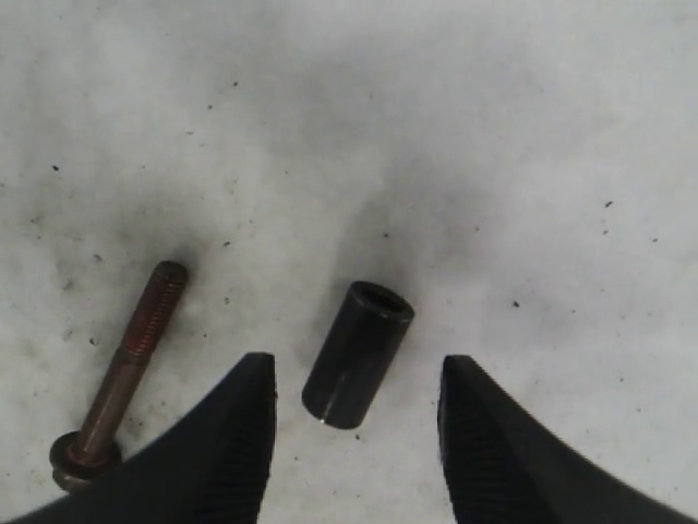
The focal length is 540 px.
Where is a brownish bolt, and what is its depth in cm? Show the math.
Pixel: (121, 374)
Opposite edges: (65, 489), (188, 274)
Span in pixels = sqrt((188 - 65)^2 + (489 - 274)^2) = 248 px
True span ≈ 7.3 cm
Distance = focal length * true span / span in pixels = 540 * 7.3 / 248 = 15.9 cm
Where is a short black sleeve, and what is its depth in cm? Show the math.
Pixel: (359, 354)
Opposite edges: (323, 422), (388, 288)
Span in pixels = sqrt((388 - 323)^2 + (422 - 288)^2) = 149 px
True span ≈ 3.7 cm
Distance = focal length * true span / span in pixels = 540 * 3.7 / 149 = 13.4 cm
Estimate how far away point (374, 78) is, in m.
0.133
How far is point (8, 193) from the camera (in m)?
0.161
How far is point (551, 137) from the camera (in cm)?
12.7
